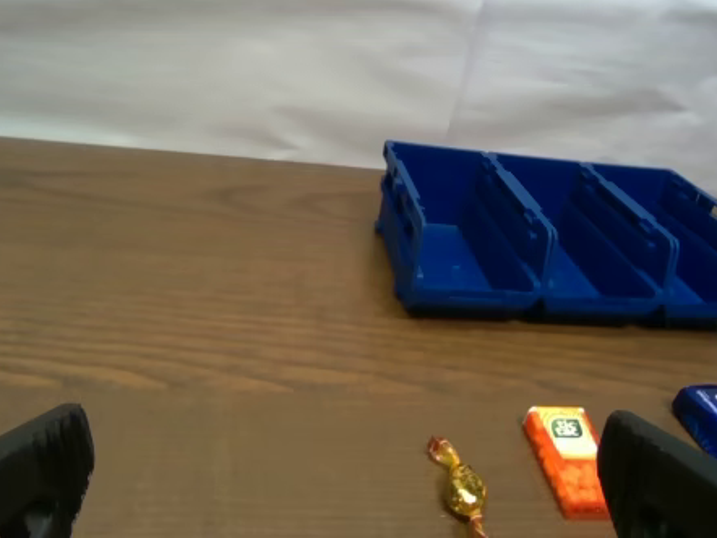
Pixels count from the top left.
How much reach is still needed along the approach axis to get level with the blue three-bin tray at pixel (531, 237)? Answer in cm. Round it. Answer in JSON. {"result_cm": 29}
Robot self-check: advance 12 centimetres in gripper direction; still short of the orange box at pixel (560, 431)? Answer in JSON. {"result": true}
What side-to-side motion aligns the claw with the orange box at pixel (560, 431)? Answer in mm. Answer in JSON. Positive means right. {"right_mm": 121}
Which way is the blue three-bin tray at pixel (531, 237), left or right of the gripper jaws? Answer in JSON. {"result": "right"}
